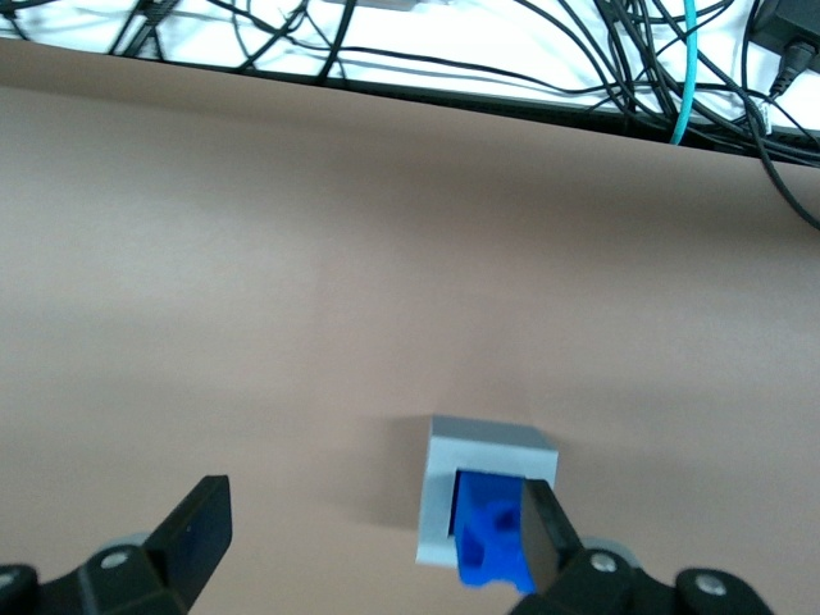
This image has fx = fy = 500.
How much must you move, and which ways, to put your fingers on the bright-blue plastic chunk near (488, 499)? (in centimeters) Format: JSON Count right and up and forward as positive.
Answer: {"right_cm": 5.4, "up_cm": -8.3, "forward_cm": 14.0}
